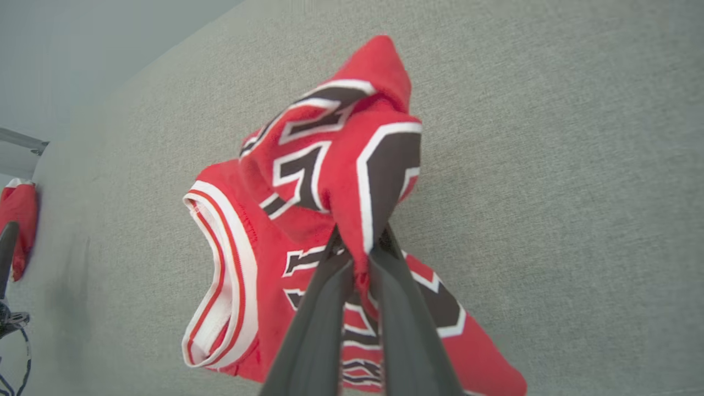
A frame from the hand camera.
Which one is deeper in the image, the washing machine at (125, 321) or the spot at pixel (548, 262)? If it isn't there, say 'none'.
none
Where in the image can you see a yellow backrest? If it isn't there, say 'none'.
none
Does this frame include the garment? (Y/N)
Y.
